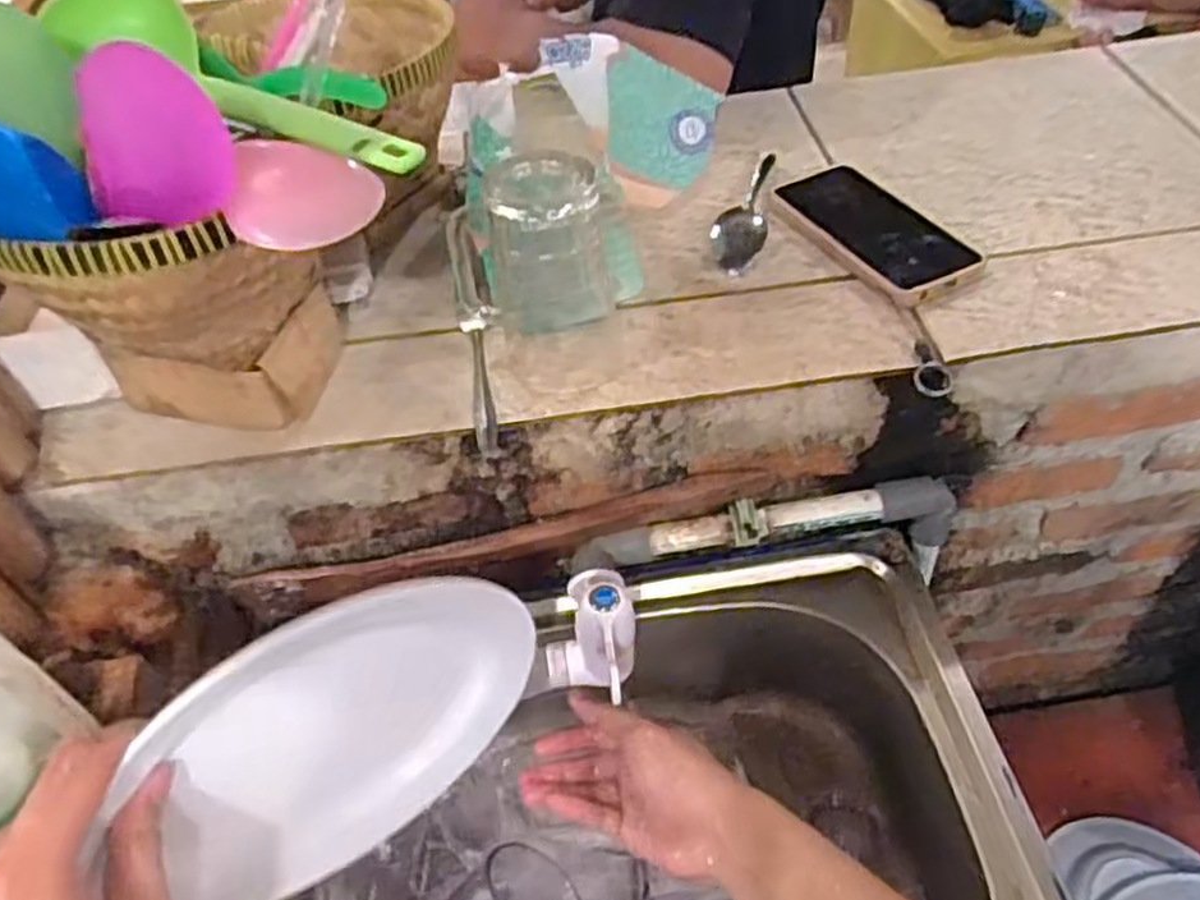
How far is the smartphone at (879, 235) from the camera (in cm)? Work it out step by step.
Edges: (793, 181), (952, 288)
Physical span across the view ~ 14.2 cm
Span in pixels = sqrt((952 - 793)**2 + (288 - 181)**2) = 192 px
Focal length ~ 890 px
Depth = focal length * physical span / span in pixels = 890 * 14.2 / 192 = 65.8 cm
